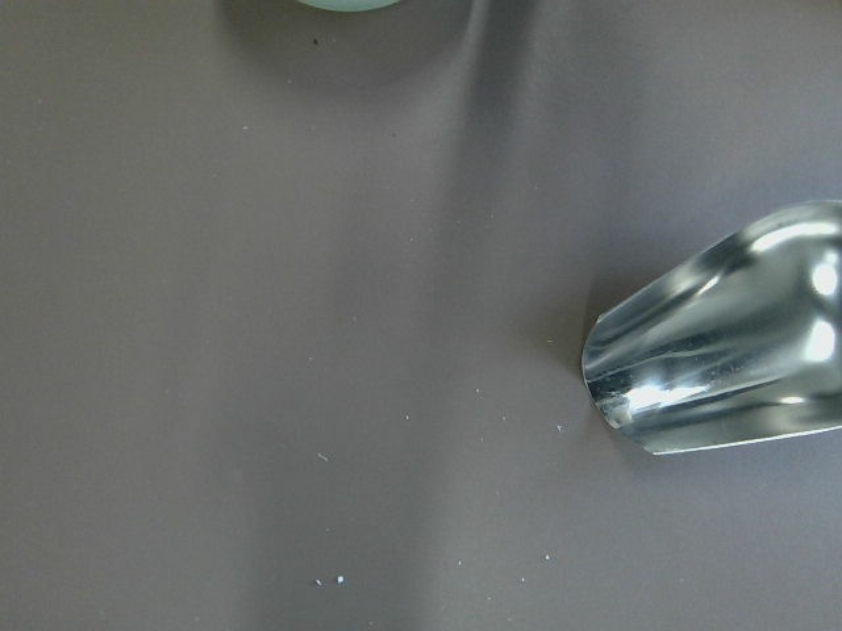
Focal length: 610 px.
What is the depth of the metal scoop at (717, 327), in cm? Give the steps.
True size ≈ 9.2 cm
Opposite edges: (706, 249), (735, 443)
Size in the image = sqrt((735 - 706)^2 + (443 - 249)^2) = 196 px
Depth = focal length * true size / size in the image = 610 * 9.2 / 196 = 28.6 cm
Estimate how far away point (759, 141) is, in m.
0.305
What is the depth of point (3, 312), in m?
0.319
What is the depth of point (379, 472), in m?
0.304
